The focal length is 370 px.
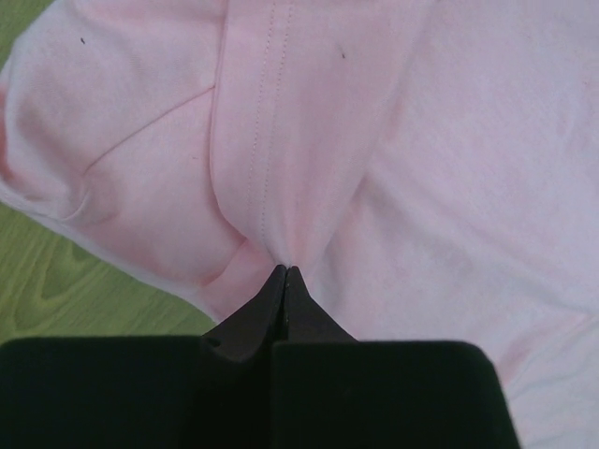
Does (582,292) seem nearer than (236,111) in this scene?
No

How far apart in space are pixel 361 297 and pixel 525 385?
5.01 inches

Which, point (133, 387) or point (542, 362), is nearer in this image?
point (133, 387)

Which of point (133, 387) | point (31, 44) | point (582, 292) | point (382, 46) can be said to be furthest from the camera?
point (582, 292)

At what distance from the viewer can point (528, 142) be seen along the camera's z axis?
17.9 cm

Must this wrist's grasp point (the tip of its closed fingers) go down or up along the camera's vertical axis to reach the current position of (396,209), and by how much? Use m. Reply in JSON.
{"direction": "up", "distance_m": 0.026}

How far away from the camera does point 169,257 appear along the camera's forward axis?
0.163m

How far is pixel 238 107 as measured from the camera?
0.487ft

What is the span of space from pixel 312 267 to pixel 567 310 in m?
0.159

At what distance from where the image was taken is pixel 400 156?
171mm

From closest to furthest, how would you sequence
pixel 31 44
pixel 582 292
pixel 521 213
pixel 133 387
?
pixel 133 387, pixel 31 44, pixel 521 213, pixel 582 292

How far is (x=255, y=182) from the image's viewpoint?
0.512ft

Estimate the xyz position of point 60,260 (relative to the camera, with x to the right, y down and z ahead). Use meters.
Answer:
(-0.118, 0.015, 0.177)

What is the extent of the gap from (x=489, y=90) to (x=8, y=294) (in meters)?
0.252

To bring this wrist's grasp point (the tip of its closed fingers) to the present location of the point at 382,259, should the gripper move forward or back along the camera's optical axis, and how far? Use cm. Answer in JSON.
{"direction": "forward", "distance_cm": 4.0}

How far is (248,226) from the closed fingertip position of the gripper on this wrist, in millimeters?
28

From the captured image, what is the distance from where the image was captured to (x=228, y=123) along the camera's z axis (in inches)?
5.88

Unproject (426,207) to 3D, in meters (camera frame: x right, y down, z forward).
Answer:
(0.061, -0.011, 0.180)

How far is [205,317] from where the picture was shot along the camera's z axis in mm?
193

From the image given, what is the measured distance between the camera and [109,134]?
0.140m

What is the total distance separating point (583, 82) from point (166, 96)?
19.2cm

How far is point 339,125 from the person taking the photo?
0.156 m

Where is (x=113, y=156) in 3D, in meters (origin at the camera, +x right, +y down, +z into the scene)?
(-0.073, -0.028, 0.141)

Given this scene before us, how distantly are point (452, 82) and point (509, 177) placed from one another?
5.6cm

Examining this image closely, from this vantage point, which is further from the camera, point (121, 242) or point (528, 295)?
point (528, 295)

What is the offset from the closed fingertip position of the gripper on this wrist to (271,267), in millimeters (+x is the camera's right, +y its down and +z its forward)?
(-8, 2, 21)

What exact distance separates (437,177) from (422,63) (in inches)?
2.06
